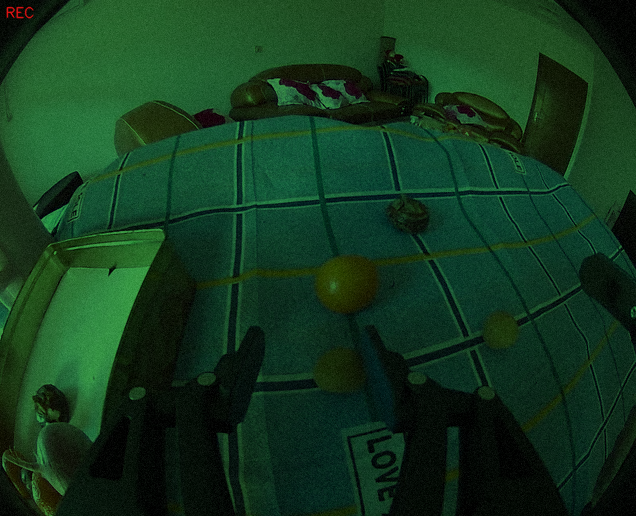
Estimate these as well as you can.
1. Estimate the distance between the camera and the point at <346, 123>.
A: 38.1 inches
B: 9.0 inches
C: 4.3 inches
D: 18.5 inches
B
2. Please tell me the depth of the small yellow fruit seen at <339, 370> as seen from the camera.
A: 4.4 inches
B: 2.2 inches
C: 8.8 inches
A
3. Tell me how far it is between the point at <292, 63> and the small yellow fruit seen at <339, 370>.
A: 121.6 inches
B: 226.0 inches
A
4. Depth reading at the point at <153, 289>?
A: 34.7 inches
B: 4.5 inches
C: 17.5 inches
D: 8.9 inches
B
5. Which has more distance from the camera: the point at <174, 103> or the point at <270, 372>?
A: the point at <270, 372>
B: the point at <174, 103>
B
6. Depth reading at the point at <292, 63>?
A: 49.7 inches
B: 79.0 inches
B
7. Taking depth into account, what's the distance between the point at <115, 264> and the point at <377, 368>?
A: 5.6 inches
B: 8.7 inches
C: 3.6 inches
B
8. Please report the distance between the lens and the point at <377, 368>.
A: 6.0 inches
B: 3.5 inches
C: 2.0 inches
B
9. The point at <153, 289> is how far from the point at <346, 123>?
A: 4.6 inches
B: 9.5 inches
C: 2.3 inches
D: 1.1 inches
B
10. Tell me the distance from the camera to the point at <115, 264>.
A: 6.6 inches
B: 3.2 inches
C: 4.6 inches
A
